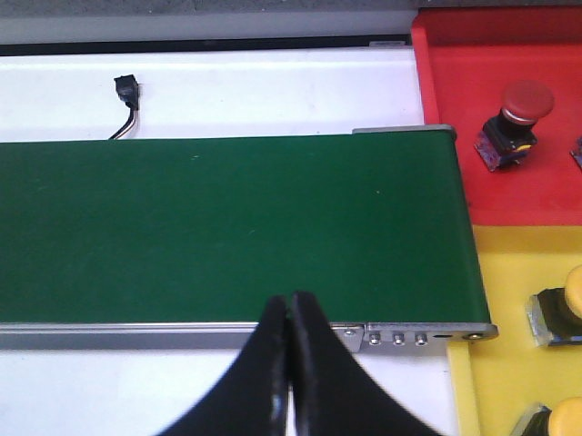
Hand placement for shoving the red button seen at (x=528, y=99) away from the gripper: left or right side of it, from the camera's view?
left
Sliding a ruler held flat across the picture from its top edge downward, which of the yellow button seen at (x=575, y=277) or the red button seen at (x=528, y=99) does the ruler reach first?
the red button
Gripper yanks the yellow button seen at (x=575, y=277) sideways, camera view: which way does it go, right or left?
left
